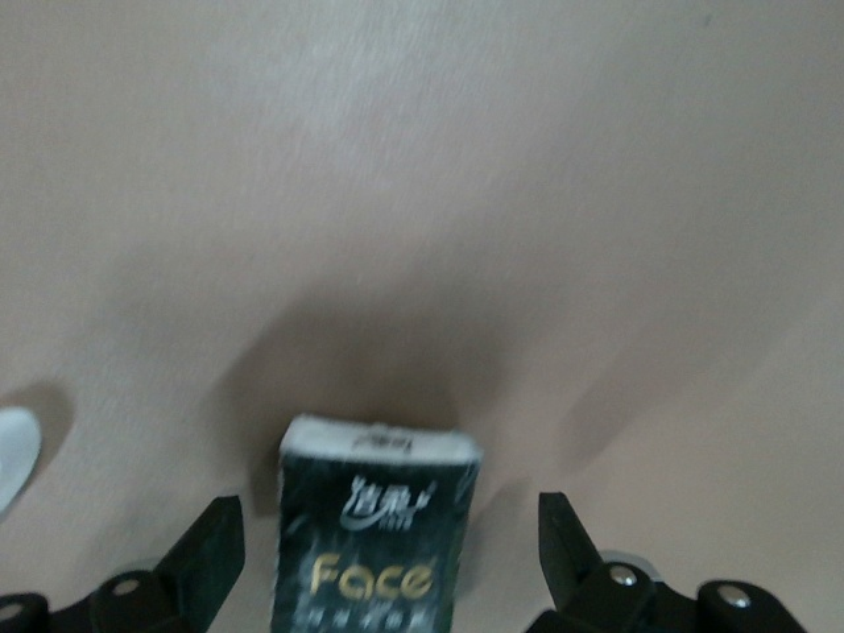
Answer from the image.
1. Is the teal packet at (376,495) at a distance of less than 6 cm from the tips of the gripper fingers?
Yes.
